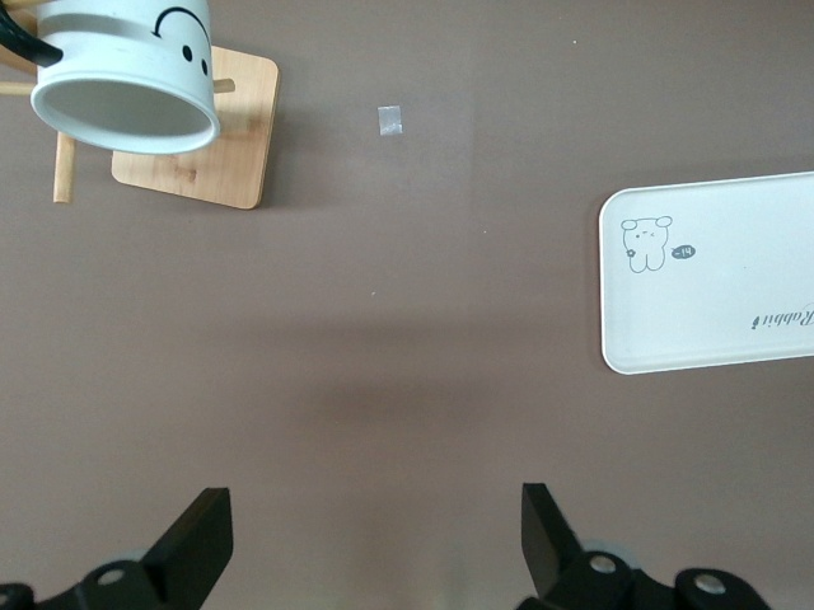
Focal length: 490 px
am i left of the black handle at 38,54 nope
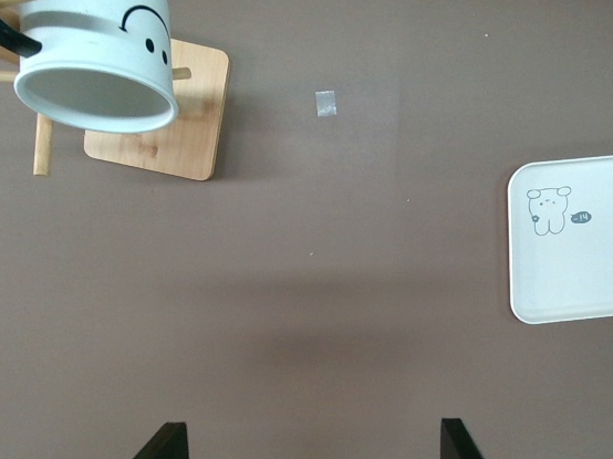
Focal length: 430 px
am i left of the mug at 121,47 nope
